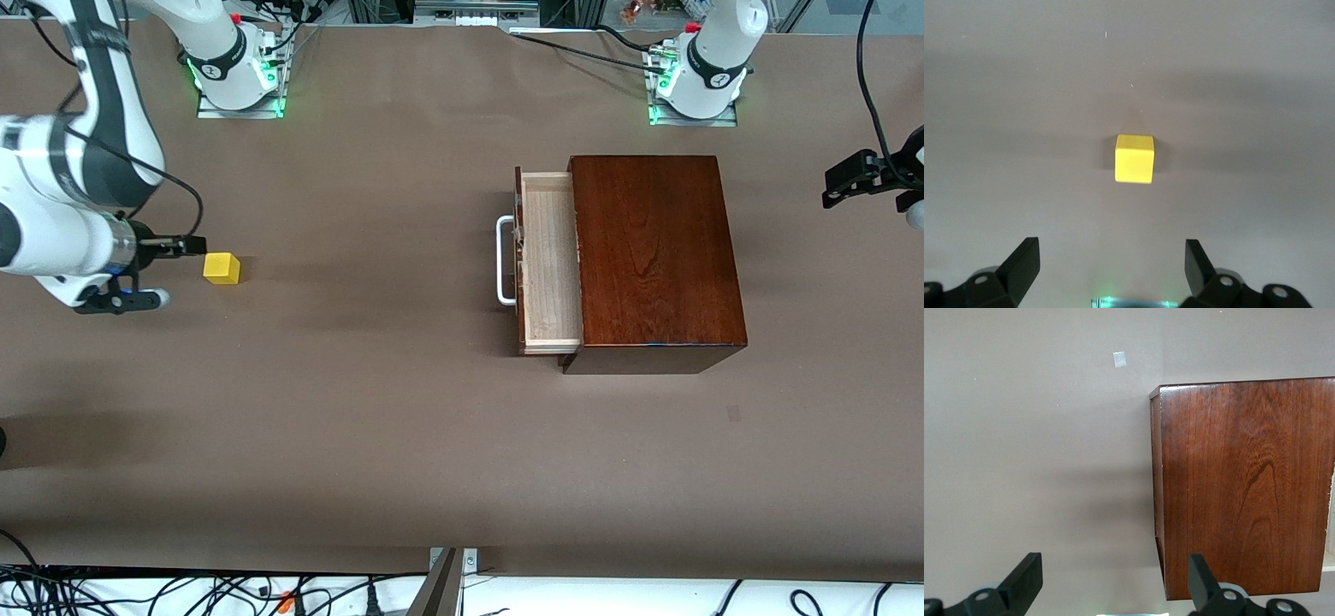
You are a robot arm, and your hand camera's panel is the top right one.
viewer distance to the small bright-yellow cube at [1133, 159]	31 cm
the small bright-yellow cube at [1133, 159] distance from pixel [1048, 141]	13 cm
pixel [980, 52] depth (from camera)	31 cm
